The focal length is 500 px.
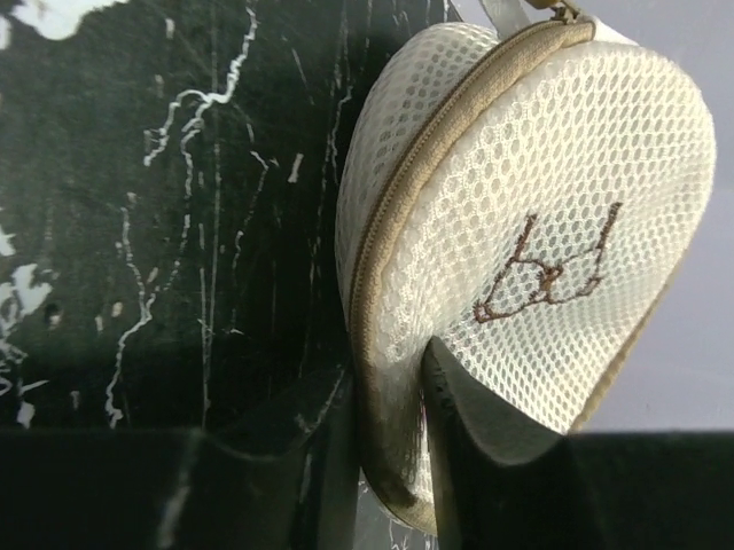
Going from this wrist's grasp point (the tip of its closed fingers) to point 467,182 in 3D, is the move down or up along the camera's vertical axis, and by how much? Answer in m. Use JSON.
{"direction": "up", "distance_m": 0.040}

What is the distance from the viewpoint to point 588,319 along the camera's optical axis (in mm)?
176

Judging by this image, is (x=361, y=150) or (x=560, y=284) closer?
(x=361, y=150)

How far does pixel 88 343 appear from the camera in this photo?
0.08 meters

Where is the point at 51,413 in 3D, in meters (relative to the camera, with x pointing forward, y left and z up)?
(0.076, 0.047, -0.021)

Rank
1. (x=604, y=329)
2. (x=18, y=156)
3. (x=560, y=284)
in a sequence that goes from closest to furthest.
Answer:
(x=18, y=156), (x=560, y=284), (x=604, y=329)

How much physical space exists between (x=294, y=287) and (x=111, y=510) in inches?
3.90

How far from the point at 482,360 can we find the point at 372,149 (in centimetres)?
7.4

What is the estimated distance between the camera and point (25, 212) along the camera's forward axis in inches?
2.74

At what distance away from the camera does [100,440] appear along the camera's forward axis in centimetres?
3.4

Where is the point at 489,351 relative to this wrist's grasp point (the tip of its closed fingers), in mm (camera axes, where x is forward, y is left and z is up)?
(4, -30, -4)

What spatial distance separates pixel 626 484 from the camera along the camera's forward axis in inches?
1.17

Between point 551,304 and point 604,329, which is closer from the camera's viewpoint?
point 551,304

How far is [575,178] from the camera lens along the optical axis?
13.2 centimetres

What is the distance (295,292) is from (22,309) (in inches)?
2.59

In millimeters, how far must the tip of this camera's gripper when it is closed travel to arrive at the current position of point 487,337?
29

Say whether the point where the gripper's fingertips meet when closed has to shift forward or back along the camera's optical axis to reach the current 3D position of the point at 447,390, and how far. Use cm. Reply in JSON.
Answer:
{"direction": "back", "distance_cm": 5.4}

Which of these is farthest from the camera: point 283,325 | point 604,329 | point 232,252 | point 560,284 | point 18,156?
point 604,329

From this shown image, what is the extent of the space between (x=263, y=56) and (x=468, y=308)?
0.08m

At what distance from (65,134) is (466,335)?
0.351 ft

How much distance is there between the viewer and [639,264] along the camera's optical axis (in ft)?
0.57

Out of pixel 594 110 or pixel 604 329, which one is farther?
pixel 604 329

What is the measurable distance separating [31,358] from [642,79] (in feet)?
0.47

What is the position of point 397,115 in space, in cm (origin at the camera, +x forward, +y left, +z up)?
(11.4, -0.7, 3.7)

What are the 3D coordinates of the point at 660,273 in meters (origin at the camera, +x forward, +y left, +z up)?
(0.185, -0.114, 0.001)

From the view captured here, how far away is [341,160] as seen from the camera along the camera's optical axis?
0.14 meters

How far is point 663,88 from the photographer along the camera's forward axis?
0.427 feet
